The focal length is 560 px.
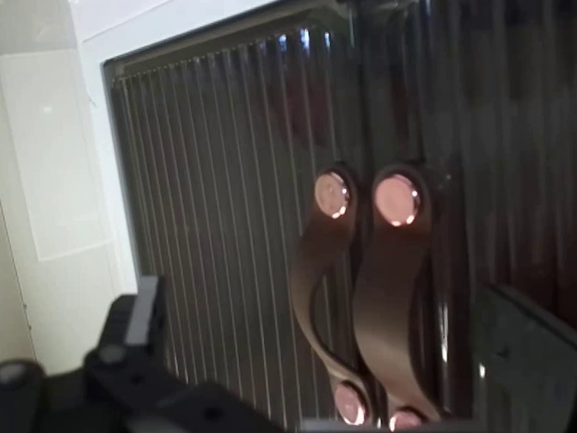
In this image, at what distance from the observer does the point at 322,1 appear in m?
0.18

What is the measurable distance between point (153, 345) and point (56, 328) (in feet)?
6.55

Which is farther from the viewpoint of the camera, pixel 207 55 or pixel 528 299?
pixel 207 55

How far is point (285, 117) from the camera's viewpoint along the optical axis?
0.20 m

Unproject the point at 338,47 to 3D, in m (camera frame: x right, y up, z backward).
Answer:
(0.015, 0.052, -0.179)

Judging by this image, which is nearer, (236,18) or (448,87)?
(448,87)

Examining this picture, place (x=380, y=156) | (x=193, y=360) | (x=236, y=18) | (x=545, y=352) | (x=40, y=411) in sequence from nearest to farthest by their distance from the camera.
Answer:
(x=40, y=411) < (x=545, y=352) < (x=380, y=156) < (x=236, y=18) < (x=193, y=360)

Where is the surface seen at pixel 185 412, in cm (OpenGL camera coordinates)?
(-1.7, -3.2, -8.9)

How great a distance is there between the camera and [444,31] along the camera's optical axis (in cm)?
15.4

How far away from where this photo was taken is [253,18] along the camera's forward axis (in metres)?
0.20

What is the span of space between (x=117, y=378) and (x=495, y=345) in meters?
0.10

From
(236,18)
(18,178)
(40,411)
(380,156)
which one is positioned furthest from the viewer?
(18,178)

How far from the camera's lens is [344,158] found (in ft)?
0.61

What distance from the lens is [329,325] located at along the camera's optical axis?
0.668 ft

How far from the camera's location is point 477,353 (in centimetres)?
16.8

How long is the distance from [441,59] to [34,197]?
176.3 centimetres

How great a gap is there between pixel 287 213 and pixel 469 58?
8.7cm

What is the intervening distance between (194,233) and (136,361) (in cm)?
16.3

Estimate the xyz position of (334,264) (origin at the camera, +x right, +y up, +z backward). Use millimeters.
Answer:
(15, -17, -197)

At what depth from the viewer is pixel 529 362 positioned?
143 mm

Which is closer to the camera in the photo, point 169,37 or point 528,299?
point 528,299

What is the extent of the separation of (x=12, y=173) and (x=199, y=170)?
1.87 metres

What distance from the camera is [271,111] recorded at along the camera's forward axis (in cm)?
20.7
